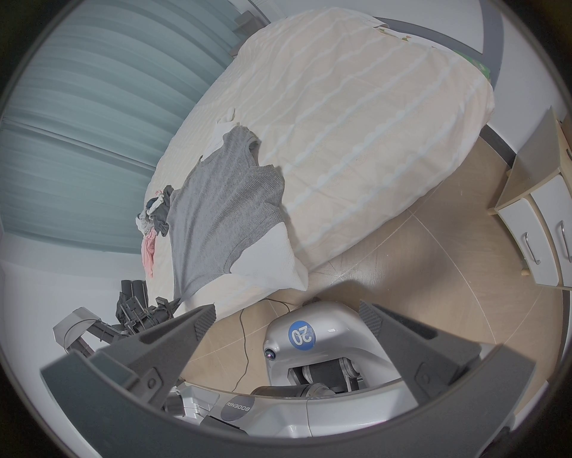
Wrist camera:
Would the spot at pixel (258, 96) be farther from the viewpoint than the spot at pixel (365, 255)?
nope
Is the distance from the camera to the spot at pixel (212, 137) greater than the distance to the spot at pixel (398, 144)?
yep
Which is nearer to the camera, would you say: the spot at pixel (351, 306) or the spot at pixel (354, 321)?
spot at pixel (354, 321)
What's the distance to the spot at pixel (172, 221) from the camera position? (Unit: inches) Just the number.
23.3
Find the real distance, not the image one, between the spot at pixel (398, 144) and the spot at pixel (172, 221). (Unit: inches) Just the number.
31.7
